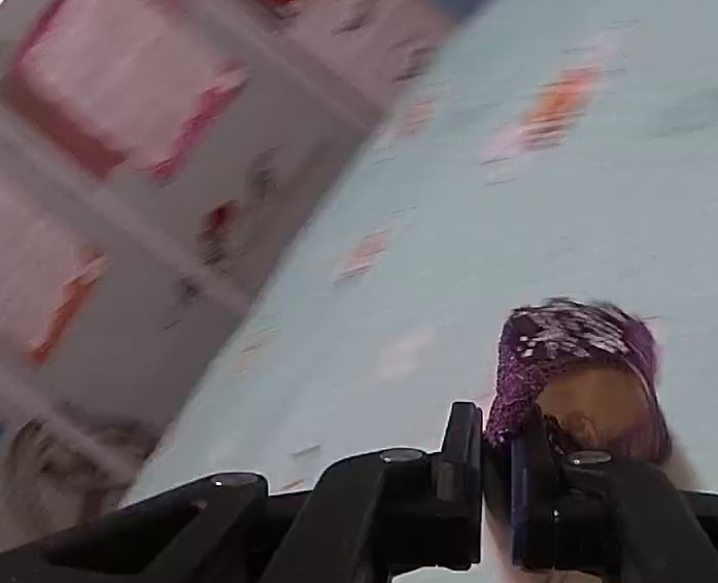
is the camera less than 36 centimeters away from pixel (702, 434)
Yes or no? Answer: yes
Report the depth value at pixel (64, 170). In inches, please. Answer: 88.0 inches
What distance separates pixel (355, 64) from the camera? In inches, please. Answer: 90.3 inches
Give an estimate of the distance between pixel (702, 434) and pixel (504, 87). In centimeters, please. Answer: 63.5 centimeters
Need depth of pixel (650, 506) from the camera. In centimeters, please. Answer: 8.2 centimeters
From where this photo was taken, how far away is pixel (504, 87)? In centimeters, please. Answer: 81.6 centimeters
